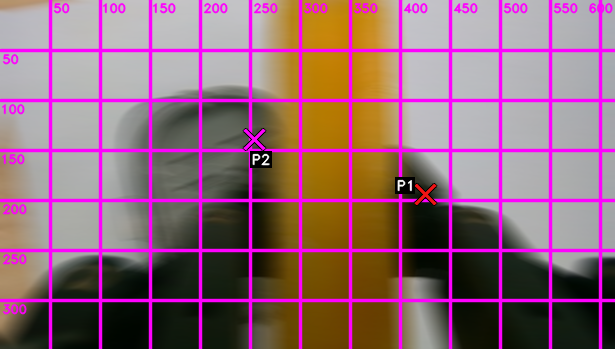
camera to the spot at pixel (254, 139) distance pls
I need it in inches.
7.2 inches
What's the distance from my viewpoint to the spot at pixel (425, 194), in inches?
3.1 inches
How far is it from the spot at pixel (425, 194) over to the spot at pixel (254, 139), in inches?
4.8 inches
